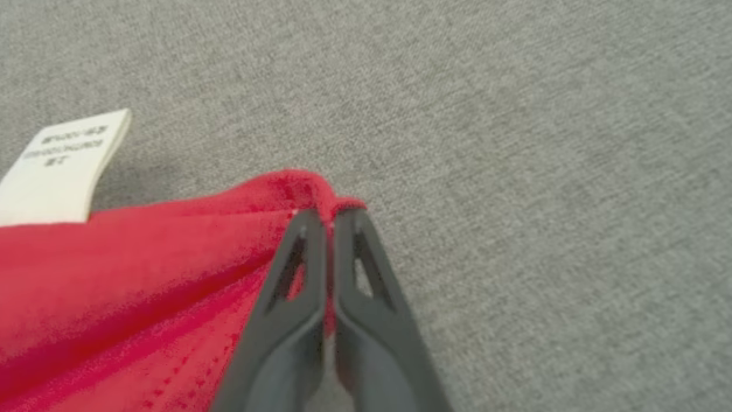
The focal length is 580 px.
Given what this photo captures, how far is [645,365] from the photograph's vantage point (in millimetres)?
112

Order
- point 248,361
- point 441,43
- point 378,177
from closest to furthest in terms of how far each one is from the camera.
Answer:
point 248,361 → point 378,177 → point 441,43

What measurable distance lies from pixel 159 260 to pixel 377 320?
0.057 m

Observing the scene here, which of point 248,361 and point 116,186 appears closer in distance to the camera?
point 248,361

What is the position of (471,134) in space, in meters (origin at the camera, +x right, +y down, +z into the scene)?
(0.025, -0.017, 0.141)

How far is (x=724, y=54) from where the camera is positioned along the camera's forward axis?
5.69 inches

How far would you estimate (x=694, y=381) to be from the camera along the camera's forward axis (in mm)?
110

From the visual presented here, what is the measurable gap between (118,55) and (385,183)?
0.103 meters

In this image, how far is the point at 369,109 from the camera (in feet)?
0.489

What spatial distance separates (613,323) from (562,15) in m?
0.085

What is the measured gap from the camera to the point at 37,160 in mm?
131

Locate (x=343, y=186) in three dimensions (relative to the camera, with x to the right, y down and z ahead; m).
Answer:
(-0.005, -0.005, 0.138)

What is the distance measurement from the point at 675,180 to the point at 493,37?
0.190 ft

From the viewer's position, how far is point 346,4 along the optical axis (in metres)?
0.174

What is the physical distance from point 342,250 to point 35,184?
0.079 metres

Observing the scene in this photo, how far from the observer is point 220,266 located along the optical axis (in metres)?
0.117

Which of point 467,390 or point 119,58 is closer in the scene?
point 467,390

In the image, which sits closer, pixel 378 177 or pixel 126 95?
pixel 378 177

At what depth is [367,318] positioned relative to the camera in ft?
0.257

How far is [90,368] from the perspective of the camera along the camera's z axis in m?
0.109

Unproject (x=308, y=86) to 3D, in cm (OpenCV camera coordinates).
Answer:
(-1.6, -3.2, 15.6)

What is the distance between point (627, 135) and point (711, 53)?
0.110 feet

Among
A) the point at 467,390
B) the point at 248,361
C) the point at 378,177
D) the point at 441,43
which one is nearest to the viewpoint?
the point at 248,361
